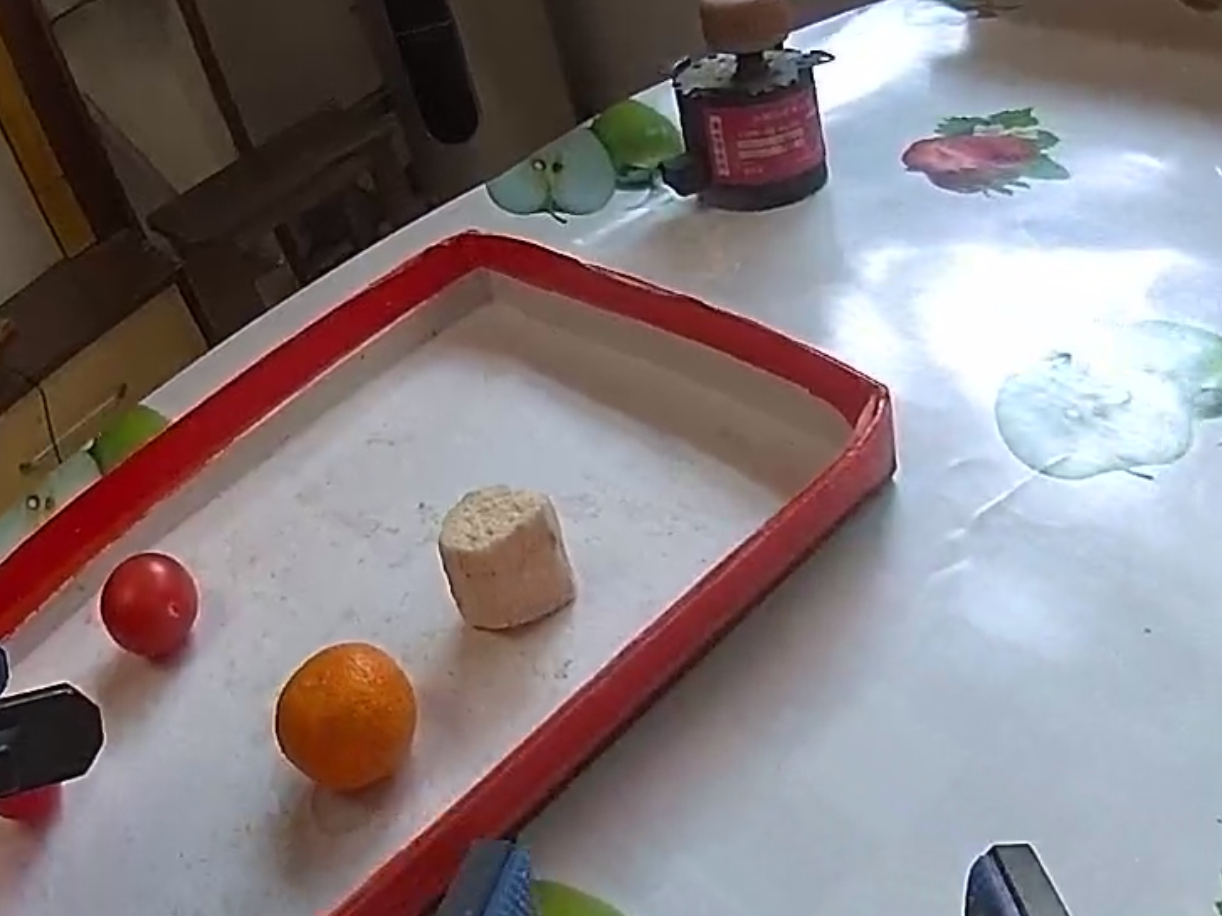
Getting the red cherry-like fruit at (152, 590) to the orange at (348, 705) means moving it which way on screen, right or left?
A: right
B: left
A
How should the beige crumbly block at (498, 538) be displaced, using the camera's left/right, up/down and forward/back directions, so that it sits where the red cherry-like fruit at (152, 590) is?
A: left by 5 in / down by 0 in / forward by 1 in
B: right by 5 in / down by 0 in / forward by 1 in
A
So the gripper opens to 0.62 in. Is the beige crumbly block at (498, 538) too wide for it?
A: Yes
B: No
A
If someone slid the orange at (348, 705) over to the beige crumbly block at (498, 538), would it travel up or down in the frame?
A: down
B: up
B
